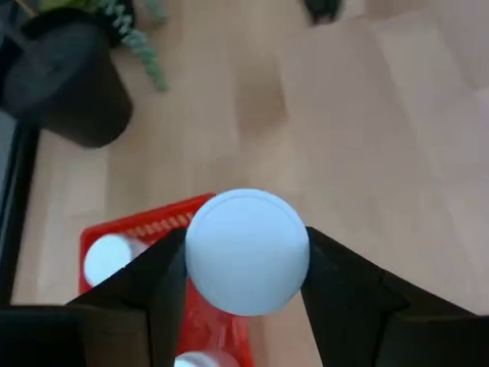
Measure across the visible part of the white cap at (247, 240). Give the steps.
True span: about 3.6 cm
Edges: (247, 189), (247, 315)
Span in the image = 315 - 189 = 126 px
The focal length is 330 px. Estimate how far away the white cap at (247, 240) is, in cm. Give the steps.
Depth = focal length * true span / span in the image = 330 * 3.6 / 126 = 9.4 cm
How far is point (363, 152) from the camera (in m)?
0.266
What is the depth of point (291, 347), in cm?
22.6
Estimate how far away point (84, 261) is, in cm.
23.7
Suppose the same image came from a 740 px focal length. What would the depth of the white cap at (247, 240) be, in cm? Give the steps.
Depth = focal length * true span / span in the image = 740 * 3.6 / 126 = 21.1 cm
